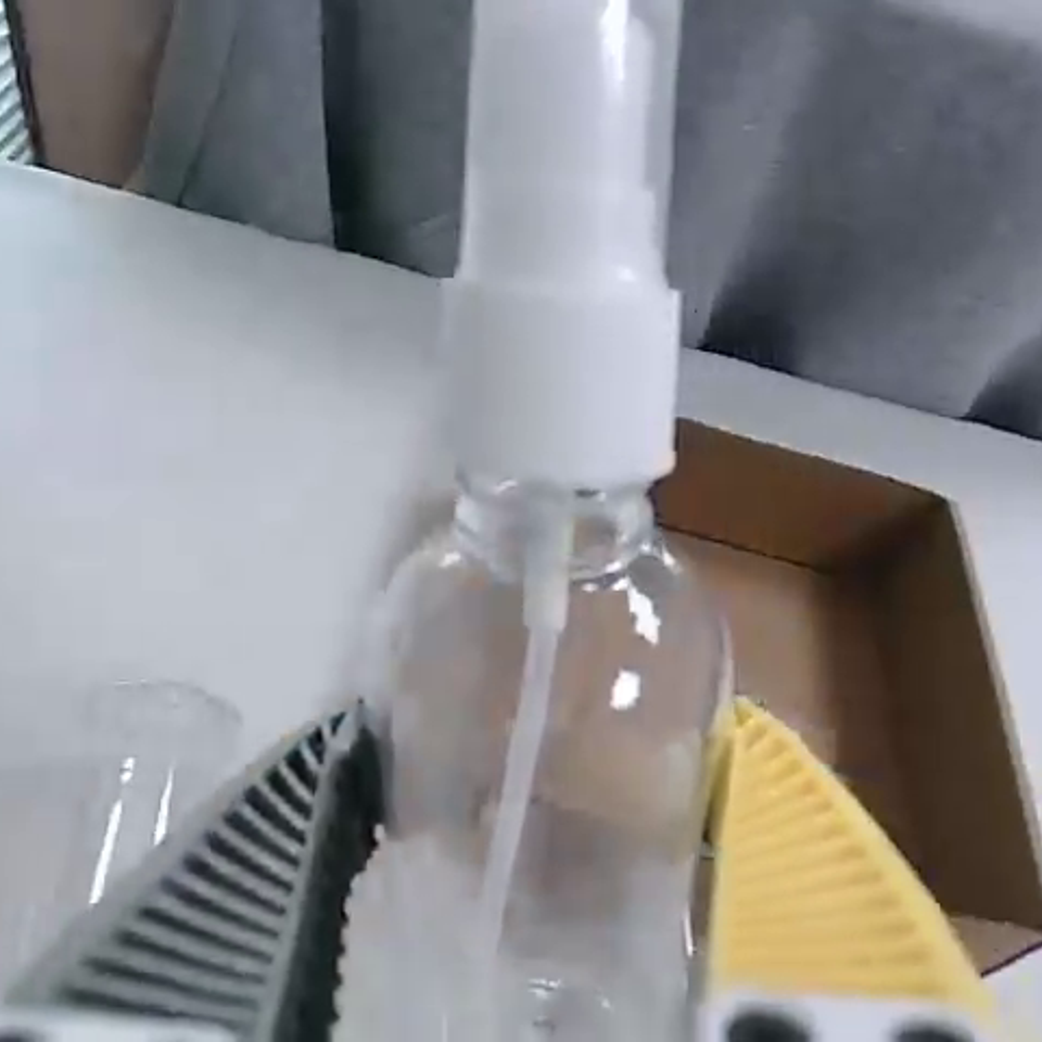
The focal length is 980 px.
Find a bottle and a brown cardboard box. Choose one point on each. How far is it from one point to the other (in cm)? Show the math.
Bottle: at (548, 663), depth ≈ 10.1 cm
Brown cardboard box: at (839, 565), depth ≈ 36.8 cm
Offset across the image ≈ 12.5 cm
Depth offset = 36.8 − 10.1 = 26.7 cm
Total distance = √(offset across the image² + depth offset²) = √(12.5² + 26.7²) = 29.5 cm
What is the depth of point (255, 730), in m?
0.282
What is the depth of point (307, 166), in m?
0.432
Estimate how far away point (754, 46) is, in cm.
37.6
